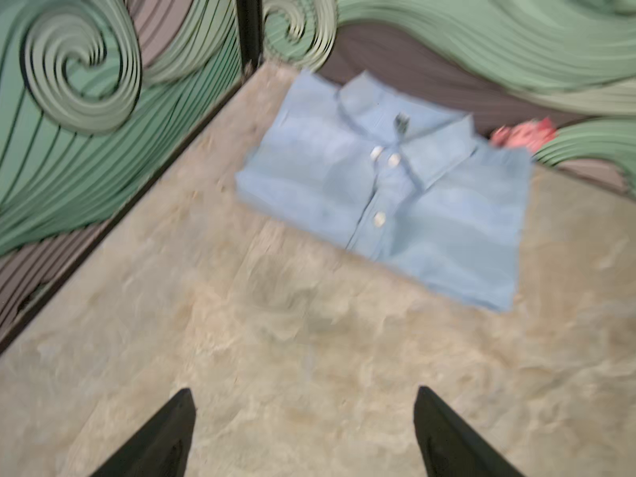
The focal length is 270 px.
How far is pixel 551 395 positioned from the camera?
0.788 ft

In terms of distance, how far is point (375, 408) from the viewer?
0.697ft

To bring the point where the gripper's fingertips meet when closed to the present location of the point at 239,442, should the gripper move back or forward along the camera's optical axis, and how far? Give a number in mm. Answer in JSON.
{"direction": "forward", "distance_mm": 94}

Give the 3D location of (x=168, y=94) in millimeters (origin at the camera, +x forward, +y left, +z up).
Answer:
(327, 187, 168)

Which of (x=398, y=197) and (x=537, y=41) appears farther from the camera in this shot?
(x=537, y=41)

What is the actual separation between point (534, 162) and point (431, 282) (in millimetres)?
274

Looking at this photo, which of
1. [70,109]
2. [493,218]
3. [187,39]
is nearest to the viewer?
[70,109]

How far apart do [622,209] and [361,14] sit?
1.385 ft

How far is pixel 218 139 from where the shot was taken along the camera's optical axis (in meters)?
0.33

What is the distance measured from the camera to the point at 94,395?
18.6 centimetres

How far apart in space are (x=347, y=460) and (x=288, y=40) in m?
0.51

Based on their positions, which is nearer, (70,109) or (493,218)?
(70,109)

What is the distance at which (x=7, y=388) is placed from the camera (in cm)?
17.9

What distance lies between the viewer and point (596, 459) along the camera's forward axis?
22.1 centimetres

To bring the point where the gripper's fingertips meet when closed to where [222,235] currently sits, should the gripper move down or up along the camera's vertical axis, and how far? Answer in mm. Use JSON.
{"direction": "up", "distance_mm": 55}

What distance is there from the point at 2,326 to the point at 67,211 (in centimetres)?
11.2

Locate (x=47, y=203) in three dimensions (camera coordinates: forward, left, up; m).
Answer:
(0.234, 0.250, 0.030)

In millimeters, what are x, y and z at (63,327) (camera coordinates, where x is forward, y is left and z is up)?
(204, 205, -67)

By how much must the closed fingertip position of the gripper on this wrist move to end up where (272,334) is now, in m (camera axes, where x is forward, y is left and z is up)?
(0.134, 0.034, -0.025)

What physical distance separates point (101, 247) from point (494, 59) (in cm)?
50.0

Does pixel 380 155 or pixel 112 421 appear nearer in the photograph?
pixel 112 421

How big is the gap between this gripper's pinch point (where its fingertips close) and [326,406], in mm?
135

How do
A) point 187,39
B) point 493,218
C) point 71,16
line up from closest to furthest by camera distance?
1. point 71,16
2. point 493,218
3. point 187,39

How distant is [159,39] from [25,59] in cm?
13.7

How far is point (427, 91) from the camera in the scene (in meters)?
0.41

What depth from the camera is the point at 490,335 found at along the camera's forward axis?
0.26m

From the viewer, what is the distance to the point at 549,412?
23.3cm
